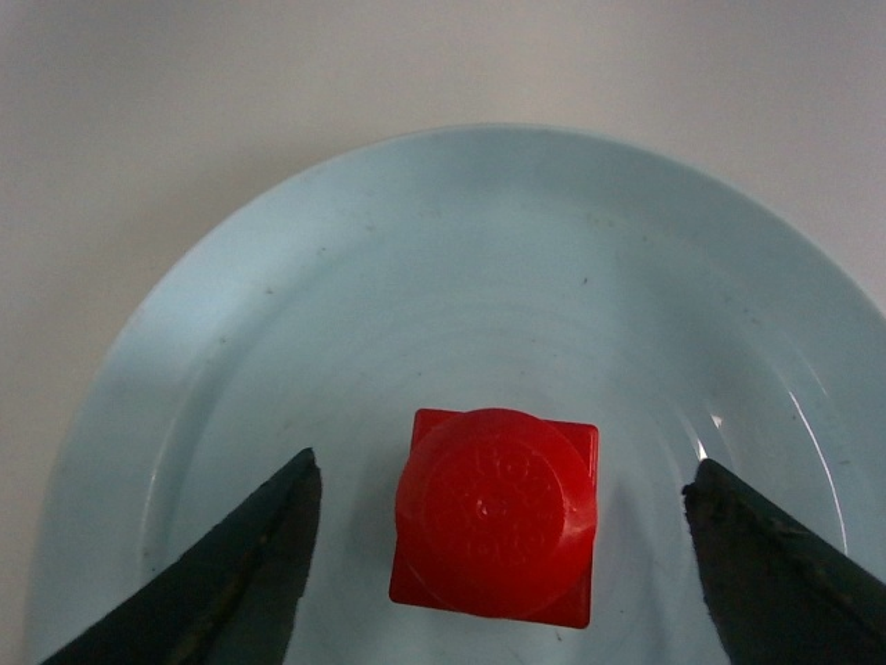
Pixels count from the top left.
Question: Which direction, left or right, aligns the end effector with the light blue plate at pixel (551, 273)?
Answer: right

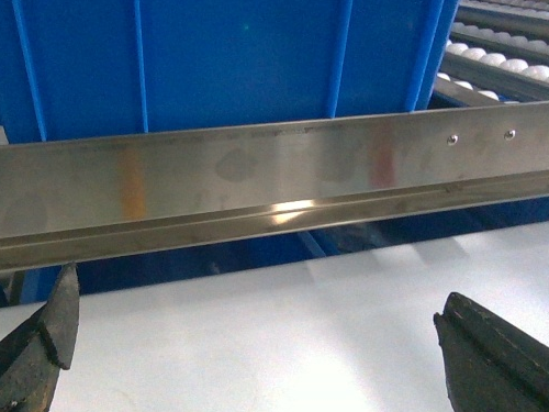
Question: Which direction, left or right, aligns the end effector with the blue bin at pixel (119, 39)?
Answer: left

